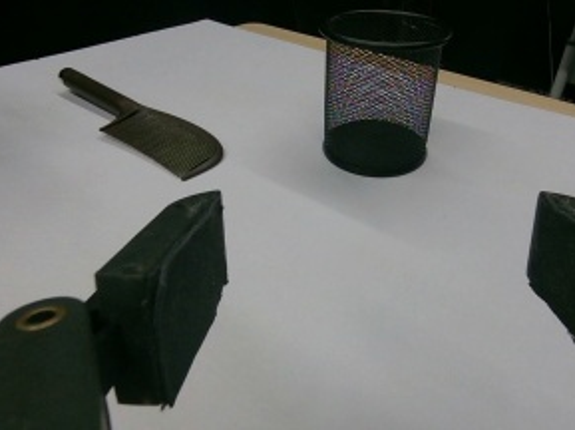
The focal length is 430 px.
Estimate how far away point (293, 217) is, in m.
0.28
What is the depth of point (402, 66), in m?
0.27
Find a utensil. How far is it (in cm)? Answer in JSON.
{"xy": [166, 136], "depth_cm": 34.3}
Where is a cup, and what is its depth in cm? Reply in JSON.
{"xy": [384, 44], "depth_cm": 26.1}
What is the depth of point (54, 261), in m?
0.24
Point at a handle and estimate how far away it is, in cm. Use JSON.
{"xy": [84, 86], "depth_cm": 38.9}
